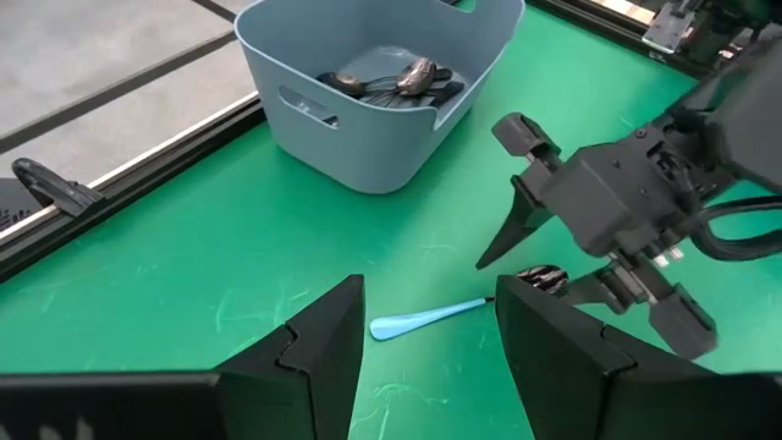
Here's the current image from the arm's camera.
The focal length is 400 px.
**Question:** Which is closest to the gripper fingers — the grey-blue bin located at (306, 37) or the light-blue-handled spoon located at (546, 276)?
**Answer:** I'd say the light-blue-handled spoon.

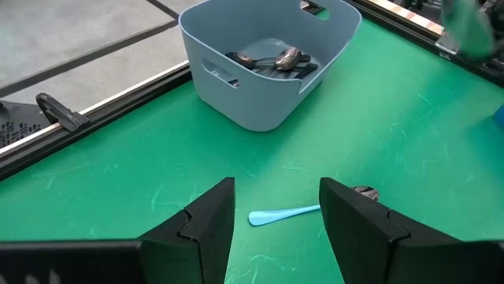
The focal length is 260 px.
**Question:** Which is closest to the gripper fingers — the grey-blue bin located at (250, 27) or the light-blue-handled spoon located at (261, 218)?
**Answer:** I'd say the light-blue-handled spoon.

